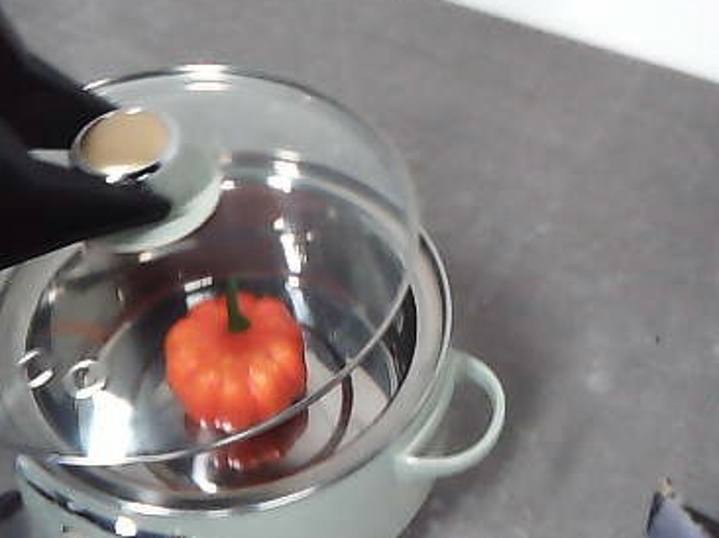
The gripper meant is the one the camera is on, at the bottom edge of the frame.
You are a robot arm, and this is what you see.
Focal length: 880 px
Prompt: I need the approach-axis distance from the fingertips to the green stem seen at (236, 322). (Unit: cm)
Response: 33.2

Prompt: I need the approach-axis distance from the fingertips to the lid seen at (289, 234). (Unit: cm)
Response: 40.1

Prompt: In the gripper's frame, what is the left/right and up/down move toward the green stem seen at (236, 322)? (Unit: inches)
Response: left by 2.2, then down by 3.5

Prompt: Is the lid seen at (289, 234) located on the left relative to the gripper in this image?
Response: yes

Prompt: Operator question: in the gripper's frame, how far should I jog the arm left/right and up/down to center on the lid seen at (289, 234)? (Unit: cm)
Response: left by 3.0, then down by 5.7

